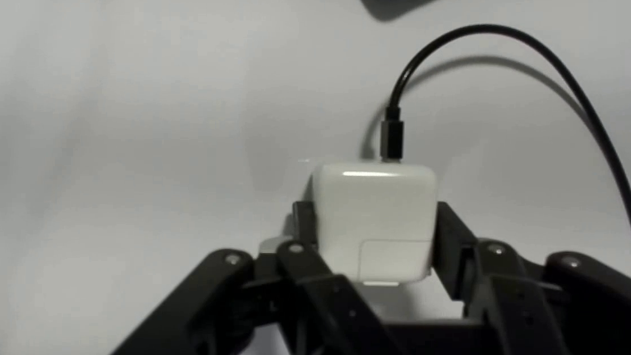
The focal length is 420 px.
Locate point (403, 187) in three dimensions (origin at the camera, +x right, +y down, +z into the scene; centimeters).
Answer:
(3.1, 0.4, 14.9)

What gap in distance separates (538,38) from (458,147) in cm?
7.1

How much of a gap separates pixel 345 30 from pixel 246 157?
0.070 m

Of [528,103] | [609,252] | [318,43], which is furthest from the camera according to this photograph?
[609,252]

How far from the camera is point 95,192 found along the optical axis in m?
0.154

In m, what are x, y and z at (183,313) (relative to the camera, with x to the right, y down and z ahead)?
(-0.030, 0.031, 0.094)

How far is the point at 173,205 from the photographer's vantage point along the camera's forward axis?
6.42 inches

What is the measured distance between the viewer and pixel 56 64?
0.485 feet

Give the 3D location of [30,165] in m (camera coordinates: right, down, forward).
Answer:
(-0.103, -0.004, 0.146)

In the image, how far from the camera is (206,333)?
0.302ft

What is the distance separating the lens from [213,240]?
0.168m

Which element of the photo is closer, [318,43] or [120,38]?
[120,38]

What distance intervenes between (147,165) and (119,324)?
63 millimetres

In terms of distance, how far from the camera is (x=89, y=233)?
154 mm

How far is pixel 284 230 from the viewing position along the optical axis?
178 millimetres

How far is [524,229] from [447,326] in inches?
5.66

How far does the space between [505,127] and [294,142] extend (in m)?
0.109

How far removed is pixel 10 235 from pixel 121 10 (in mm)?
92

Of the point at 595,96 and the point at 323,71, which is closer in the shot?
the point at 323,71

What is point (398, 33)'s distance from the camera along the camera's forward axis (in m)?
0.190

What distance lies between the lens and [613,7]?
8.95 inches

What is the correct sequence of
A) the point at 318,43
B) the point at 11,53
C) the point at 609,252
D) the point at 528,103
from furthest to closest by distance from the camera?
the point at 609,252 → the point at 528,103 → the point at 318,43 → the point at 11,53

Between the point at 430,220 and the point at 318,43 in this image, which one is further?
the point at 318,43
